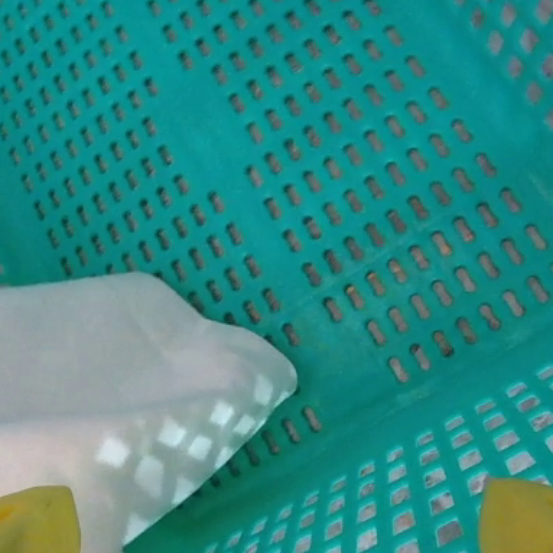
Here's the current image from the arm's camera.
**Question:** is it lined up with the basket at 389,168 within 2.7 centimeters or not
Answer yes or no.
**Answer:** no

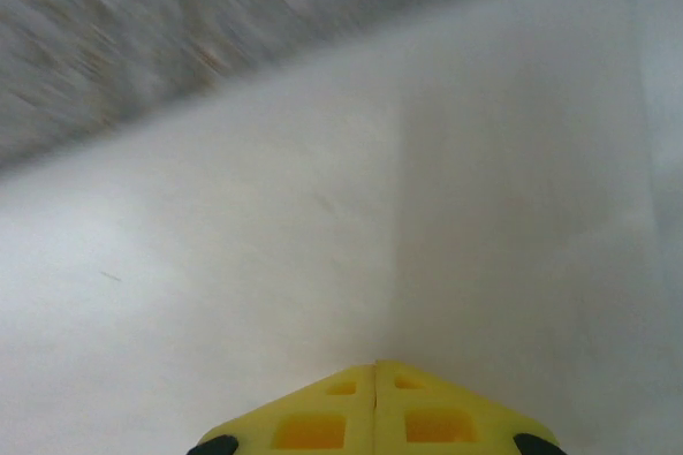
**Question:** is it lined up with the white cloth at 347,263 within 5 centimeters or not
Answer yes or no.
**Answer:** yes

